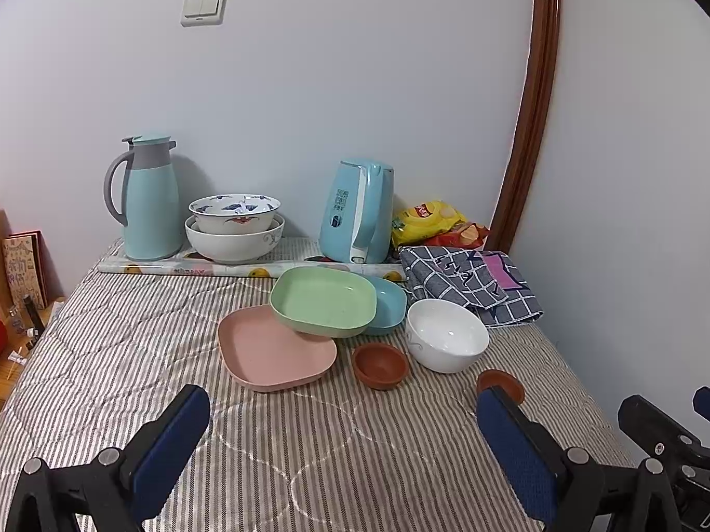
Input: Does the light-blue electric kettle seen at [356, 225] come in wider than 17 cm?
Options: No | Yes
Output: No
Input: Hey, how would you shift the light-blue electric kettle seen at [356, 225] so it ends up where the yellow snack bag seen at [431, 218] is? Use the camera's left/right, up/down and forward/back.
Options: left by 17 cm, then up by 4 cm, then forward by 10 cm | right by 17 cm, then down by 4 cm, then forward by 10 cm | left by 17 cm, then down by 4 cm, then forward by 10 cm | right by 17 cm, then up by 4 cm, then forward by 10 cm
Output: right by 17 cm, then up by 4 cm, then forward by 10 cm
